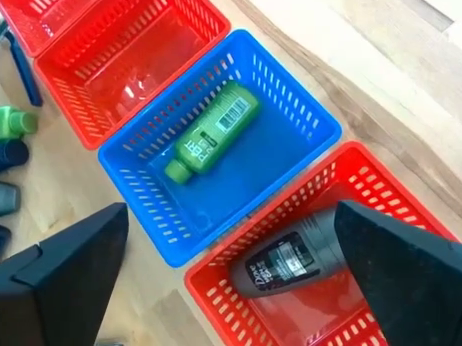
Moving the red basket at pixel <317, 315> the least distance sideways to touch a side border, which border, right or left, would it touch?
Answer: Right.
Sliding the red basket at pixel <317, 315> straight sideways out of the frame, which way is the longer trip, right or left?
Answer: Left.
